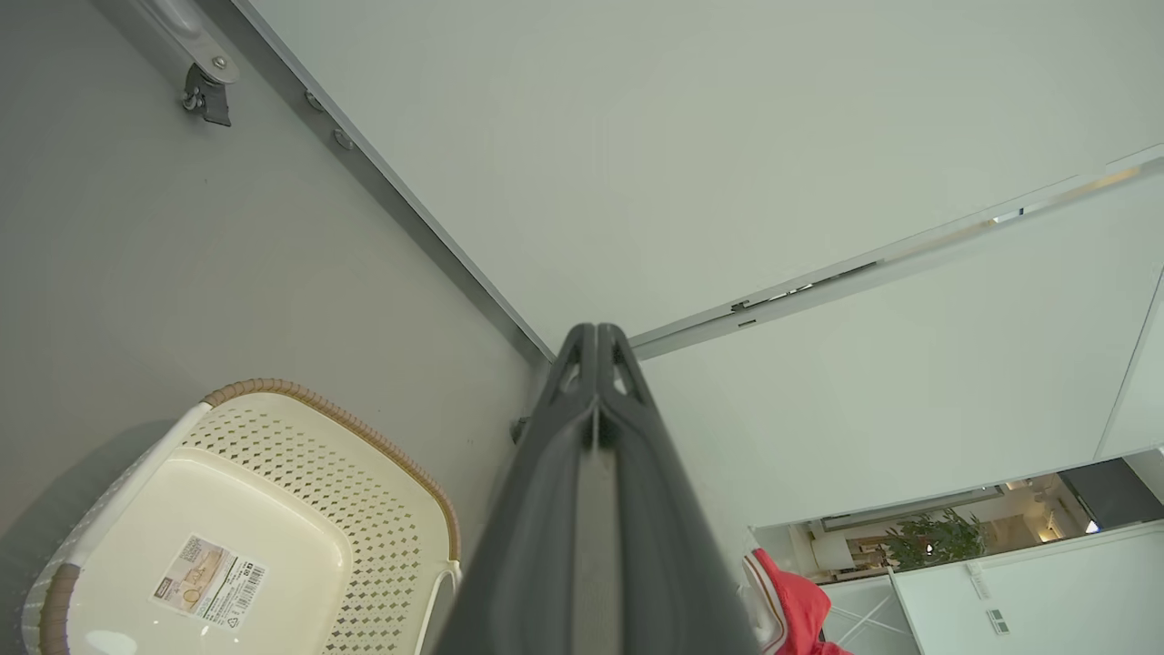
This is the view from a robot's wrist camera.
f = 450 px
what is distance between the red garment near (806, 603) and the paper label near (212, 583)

0.641 m

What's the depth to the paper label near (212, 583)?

0.389 m

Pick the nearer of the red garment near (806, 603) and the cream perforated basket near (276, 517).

the cream perforated basket

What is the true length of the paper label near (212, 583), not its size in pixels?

0.081 m

